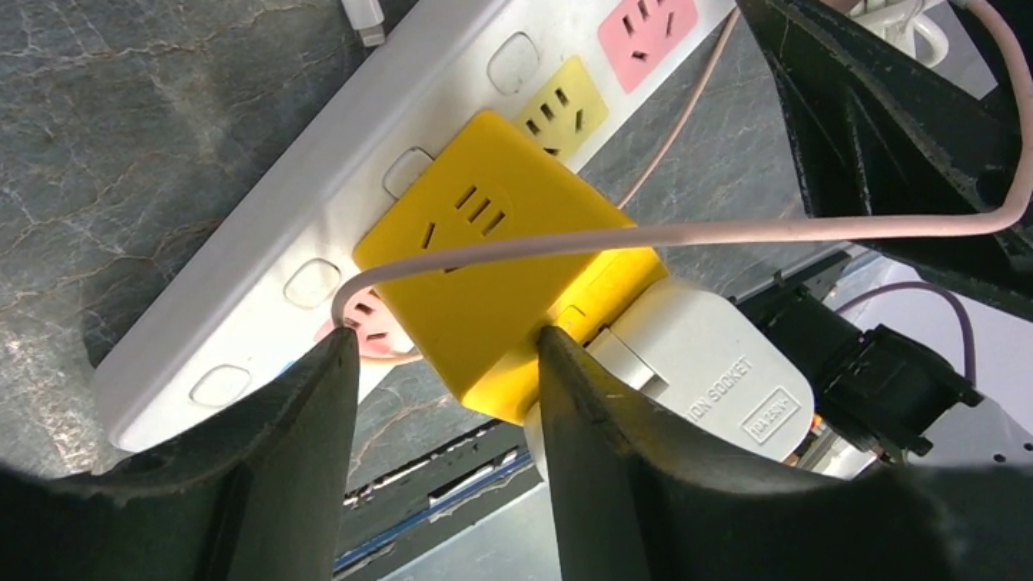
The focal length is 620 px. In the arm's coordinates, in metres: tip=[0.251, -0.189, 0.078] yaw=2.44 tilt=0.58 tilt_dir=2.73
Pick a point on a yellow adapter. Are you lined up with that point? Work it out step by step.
Yellow adapter: at (482, 314)
Where the gripper would land: (443, 335)
Error right in the image ≈ 0.009 m
Error up in the image ≈ 0.005 m
Image right, in the arm's axes = (cos(yaw), sin(yaw)) = (cos(2.44), sin(2.44)) = (-0.764, 0.645)
Image up, in the arm's axes = (-sin(yaw), cos(yaw)) = (-0.645, -0.764)
Move = error right × image right + error up × image up = 0.009 × (-0.764, 0.645) + 0.005 × (-0.645, -0.764) = (-0.010, 0.002) m
Goal = tip + move = (0.251, -0.189) + (-0.010, 0.002) = (0.241, -0.187) m
Length of the move = √((-0.010)² + 0.002²) = 0.010 m
Lined up (within 0.02 m)? 0.010 < 0.02, so yes
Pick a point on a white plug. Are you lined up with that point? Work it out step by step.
White plug: at (708, 371)
Where the gripper would land: (443, 335)
Error right in the image ≈ 0.053 m
Error up in the image ≈ -0.009 m
Image right, in the arm's axes = (cos(yaw), sin(yaw)) = (cos(2.44), sin(2.44)) = (-0.764, 0.645)
Image up, in the arm's axes = (-sin(yaw), cos(yaw)) = (-0.645, -0.764)
Move = error right × image right + error up × image up = 0.053 × (-0.764, 0.645) + (-0.009) × (-0.645, -0.764) = (-0.035, 0.041) m
Goal = tip + move = (0.251, -0.189) + (-0.035, 0.041) = (0.216, -0.148) m
Length of the move = √((-0.035)² + 0.041²) = 0.054 m
Lined up (within 0.02 m)? 0.054 ≥ 0.02, so no
